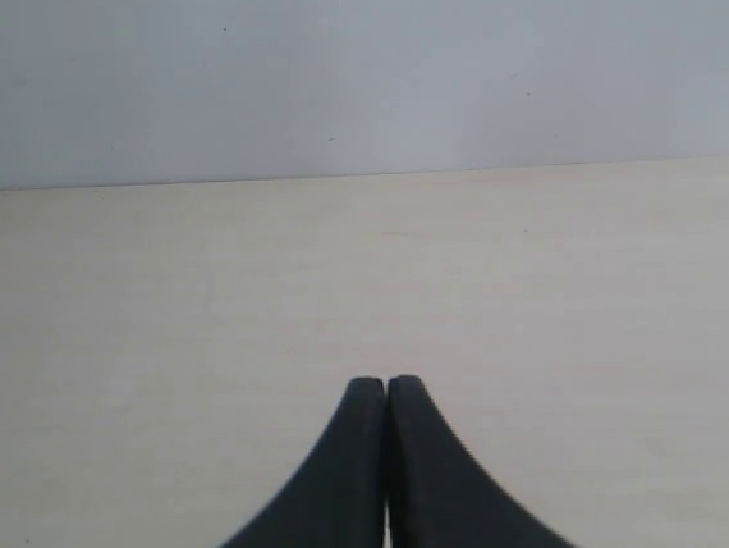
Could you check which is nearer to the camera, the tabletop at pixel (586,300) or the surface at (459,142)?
Looks like the tabletop at pixel (586,300).

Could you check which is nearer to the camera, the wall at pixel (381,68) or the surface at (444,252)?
Looks like the surface at (444,252).

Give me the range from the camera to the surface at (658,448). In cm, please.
It's 32.8 cm away.

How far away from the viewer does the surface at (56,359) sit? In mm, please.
I'd say 434 mm.

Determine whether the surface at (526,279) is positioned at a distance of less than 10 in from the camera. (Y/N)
N

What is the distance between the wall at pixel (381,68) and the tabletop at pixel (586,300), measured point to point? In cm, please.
Estimated: 31.1 cm.

